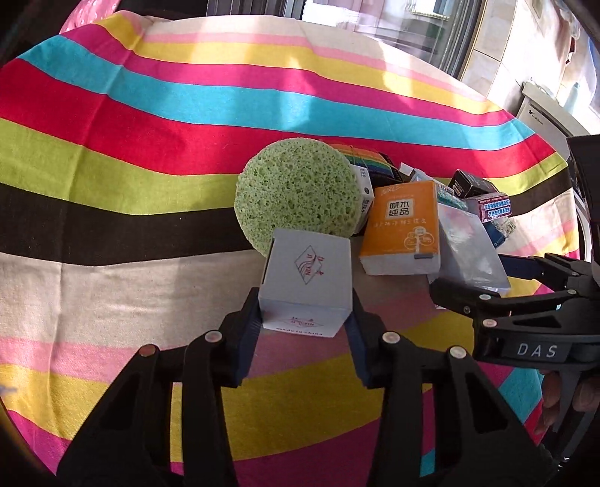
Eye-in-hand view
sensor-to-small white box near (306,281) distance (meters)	0.10
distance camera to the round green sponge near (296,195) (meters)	0.13
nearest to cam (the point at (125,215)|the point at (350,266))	point at (350,266)
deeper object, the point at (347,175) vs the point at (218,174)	point at (218,174)
